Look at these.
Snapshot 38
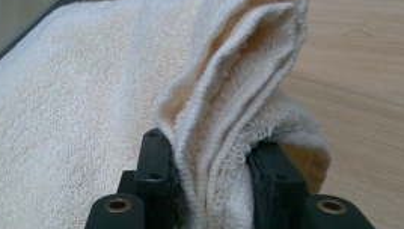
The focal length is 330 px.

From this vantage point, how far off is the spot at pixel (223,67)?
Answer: 0.085 meters.
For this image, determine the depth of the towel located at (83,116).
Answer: 0.112 meters.
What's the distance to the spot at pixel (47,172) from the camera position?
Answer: 0.100 meters.
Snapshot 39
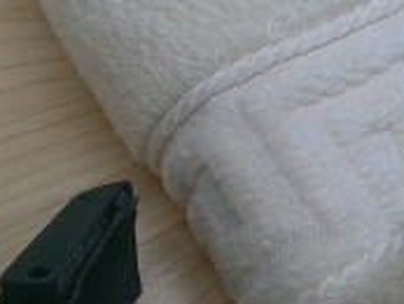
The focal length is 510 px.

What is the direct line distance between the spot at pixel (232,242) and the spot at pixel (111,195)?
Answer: 0.023 meters.
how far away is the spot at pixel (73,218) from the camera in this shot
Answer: 0.081 meters.
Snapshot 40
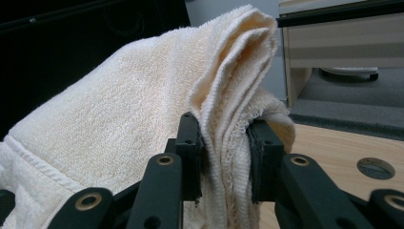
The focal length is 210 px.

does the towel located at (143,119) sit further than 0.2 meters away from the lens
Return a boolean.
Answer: False
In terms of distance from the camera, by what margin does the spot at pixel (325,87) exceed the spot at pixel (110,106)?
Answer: 1.496 meters.
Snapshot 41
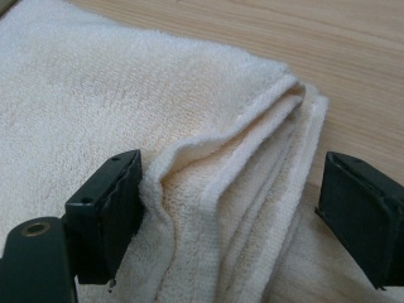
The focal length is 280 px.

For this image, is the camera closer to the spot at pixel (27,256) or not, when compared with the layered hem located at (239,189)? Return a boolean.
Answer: True
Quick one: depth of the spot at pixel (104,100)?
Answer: 0.106 meters.
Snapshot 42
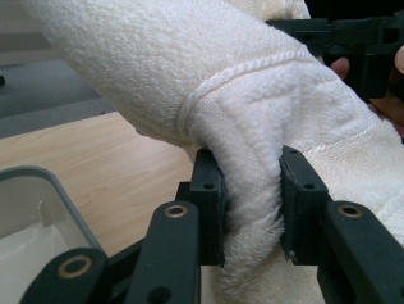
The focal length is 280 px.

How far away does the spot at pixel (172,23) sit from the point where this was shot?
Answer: 0.096 meters.
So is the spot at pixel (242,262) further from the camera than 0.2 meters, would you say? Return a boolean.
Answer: False
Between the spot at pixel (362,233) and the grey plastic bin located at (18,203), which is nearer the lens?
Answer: The spot at pixel (362,233).
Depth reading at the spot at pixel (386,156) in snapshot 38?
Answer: 0.208 meters.
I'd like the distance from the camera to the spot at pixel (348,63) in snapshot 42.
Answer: 0.204 meters.
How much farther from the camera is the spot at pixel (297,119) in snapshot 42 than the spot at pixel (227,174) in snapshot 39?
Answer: 0.036 meters.
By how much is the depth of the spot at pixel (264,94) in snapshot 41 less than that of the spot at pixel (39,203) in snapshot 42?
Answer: 0.249 meters.
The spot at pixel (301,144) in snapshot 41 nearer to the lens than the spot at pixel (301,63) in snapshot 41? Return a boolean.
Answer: True
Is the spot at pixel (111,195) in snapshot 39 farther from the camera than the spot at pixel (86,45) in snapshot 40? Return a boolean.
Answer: False
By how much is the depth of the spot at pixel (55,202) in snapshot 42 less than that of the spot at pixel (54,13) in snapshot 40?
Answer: 0.696 meters.
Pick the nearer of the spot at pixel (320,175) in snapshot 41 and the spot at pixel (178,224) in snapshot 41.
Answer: The spot at pixel (178,224) in snapshot 41.
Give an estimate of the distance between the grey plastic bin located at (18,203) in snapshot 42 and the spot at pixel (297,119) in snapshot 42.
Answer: 0.332 meters.
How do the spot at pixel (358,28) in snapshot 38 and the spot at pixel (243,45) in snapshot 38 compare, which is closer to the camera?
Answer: The spot at pixel (243,45) in snapshot 38.
